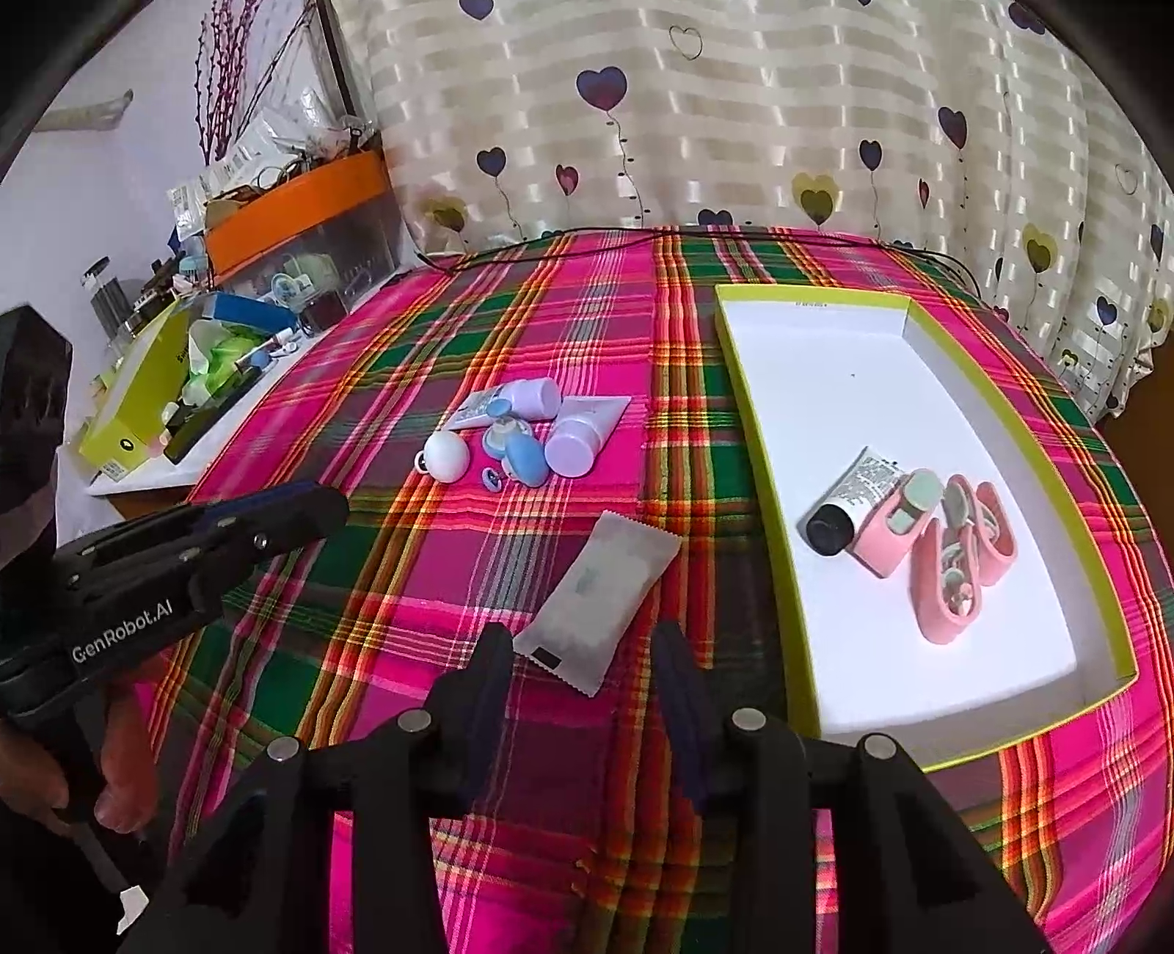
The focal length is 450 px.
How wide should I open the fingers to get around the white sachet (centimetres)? Side to side, the width of the white sachet is about 3.0 centimetres.
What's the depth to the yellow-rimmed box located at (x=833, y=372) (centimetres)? The yellow-rimmed box located at (x=833, y=372) is at a depth of 22.9 centimetres.
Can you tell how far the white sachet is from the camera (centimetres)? The distance between the lens and the white sachet is 15.4 centimetres.
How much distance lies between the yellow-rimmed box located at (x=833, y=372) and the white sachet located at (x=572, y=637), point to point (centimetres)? The white sachet located at (x=572, y=637) lies at a distance from the yellow-rimmed box located at (x=833, y=372) of about 21.3 centimetres.
